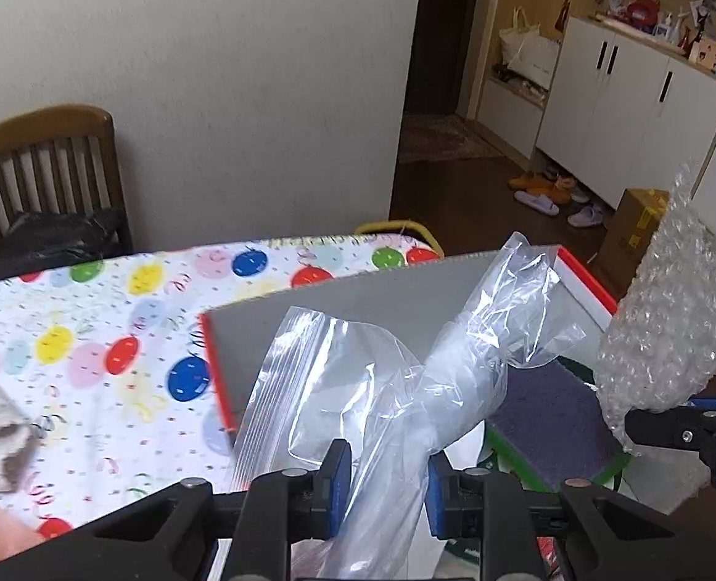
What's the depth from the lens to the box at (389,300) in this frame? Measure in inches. 12.5 in
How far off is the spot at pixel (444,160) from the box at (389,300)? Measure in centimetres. 229.0 cm
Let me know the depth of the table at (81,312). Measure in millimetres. 401 mm
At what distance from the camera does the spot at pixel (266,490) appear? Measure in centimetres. 8.7 cm
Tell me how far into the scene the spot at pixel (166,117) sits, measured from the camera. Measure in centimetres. 98.0 cm
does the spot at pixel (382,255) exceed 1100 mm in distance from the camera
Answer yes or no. no
